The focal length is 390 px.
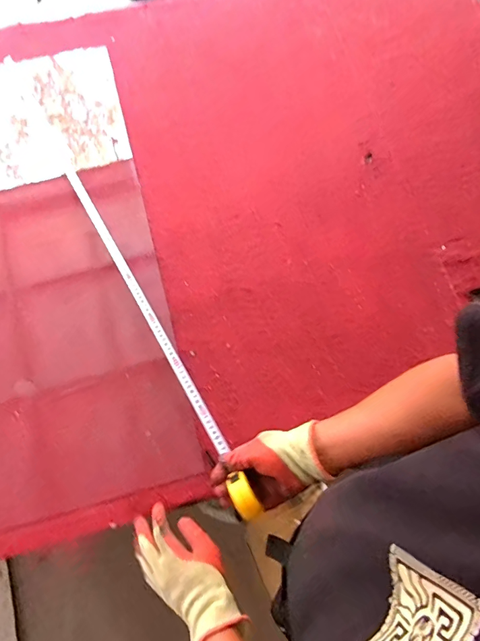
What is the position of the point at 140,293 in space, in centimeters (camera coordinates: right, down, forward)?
(-18.8, -5.2, 73.6)

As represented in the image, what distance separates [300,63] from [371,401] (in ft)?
2.936

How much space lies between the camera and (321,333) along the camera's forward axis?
77.8 cm

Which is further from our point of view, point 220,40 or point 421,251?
point 220,40

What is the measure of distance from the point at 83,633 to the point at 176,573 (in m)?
1.149

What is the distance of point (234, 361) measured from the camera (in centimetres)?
75.4

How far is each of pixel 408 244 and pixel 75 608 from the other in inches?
63.35

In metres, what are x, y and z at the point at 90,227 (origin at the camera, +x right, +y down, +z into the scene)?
(-0.968, -0.598, 2.506)

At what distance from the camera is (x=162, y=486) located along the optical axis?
669 mm

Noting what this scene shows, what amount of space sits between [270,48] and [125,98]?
1.304 ft

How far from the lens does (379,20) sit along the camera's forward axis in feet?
3.398

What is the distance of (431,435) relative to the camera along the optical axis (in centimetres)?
46.7

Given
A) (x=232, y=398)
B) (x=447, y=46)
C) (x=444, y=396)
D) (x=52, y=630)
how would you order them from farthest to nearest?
(x=52, y=630) → (x=447, y=46) → (x=232, y=398) → (x=444, y=396)

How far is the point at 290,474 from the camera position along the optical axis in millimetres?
542

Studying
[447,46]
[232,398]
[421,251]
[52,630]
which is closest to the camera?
[232,398]

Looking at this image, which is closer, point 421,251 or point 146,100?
point 421,251

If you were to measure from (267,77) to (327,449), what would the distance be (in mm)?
908

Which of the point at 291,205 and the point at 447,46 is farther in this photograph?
the point at 447,46

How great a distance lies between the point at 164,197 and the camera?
0.862 meters

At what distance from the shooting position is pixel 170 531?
0.627 metres

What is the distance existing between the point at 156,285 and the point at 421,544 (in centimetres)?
63.6

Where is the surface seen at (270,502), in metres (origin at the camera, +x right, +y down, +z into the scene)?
(0.047, 0.279, 0.596)

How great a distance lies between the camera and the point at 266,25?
1.031 m
